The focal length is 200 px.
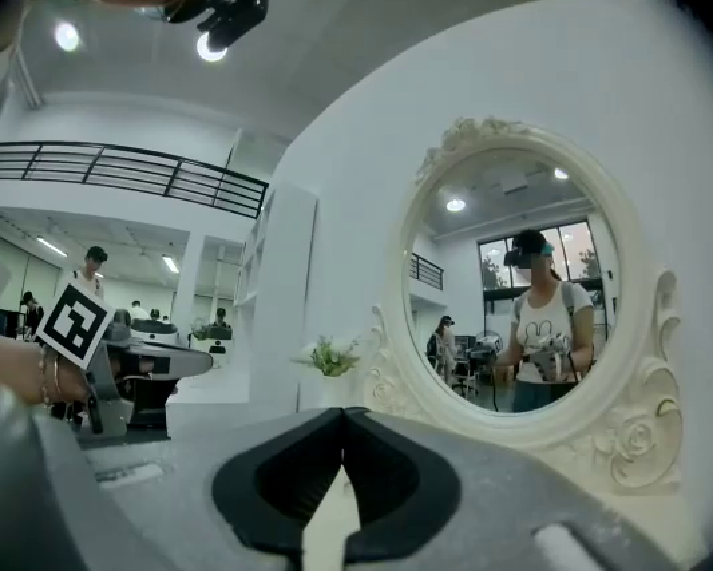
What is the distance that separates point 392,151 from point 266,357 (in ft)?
3.32

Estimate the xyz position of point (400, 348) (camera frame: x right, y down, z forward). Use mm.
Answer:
(105, 147, 456)

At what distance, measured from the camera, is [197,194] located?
262.3 centimetres

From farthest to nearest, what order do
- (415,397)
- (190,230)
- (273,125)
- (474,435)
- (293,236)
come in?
(273,125)
(190,230)
(293,236)
(415,397)
(474,435)

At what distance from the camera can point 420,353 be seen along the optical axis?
44.1cm

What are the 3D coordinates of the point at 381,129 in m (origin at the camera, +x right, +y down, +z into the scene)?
(0.118, -0.691, 0.784)

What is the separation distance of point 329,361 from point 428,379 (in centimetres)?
29.6

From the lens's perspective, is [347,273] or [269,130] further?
[269,130]

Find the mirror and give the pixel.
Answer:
(523, 300)

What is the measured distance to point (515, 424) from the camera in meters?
0.24

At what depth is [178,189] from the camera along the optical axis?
2414mm

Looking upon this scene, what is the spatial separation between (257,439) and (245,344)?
1.49 meters

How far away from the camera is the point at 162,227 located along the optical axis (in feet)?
7.18

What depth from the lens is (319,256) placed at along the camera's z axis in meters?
1.00

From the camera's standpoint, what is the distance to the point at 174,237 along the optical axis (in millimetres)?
2551

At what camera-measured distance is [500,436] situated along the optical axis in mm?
242

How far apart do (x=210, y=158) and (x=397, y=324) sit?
4.64 m

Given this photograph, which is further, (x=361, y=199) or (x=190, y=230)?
(x=190, y=230)
